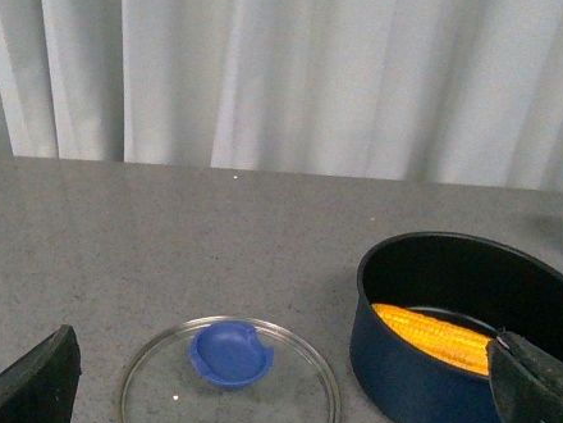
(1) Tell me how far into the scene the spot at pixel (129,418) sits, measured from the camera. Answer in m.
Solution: 0.354 m
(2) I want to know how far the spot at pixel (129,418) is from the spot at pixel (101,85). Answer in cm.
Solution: 48.7 cm
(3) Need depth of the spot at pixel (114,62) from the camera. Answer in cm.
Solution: 68.8 cm
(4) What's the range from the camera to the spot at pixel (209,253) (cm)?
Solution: 55.6 cm
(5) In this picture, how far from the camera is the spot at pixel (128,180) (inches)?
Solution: 27.7 in
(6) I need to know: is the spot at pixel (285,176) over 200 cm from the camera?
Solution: no
